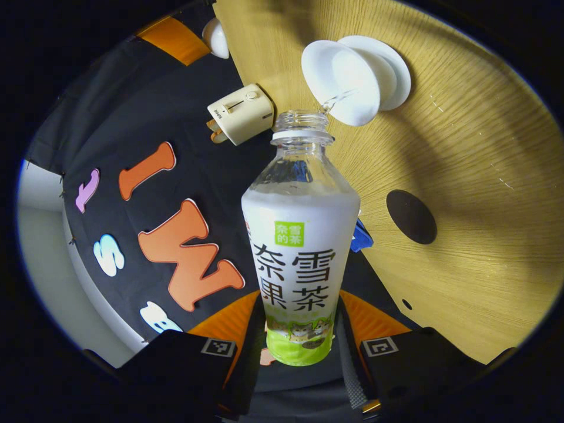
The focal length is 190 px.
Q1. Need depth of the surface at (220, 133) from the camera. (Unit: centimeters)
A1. 49.4

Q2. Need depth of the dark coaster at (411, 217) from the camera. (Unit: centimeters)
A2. 22.3

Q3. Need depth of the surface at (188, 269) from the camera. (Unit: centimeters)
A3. 55.2

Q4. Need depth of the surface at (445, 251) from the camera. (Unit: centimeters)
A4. 17.9

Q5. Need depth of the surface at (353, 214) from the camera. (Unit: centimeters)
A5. 7.7

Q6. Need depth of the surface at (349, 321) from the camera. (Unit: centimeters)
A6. 8.5

